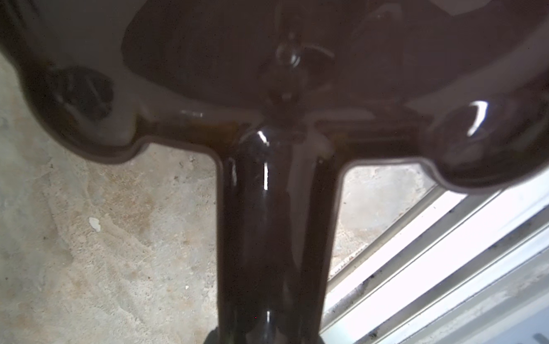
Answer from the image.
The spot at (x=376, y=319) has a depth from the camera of 169 mm.
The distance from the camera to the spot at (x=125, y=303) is 182 mm.
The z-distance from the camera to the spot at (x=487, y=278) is 151 mm.
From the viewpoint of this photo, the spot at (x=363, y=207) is 144 mm away.
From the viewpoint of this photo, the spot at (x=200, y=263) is 164 mm away.
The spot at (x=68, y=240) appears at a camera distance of 166 mm.
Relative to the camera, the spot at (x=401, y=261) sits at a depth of 153 mm.
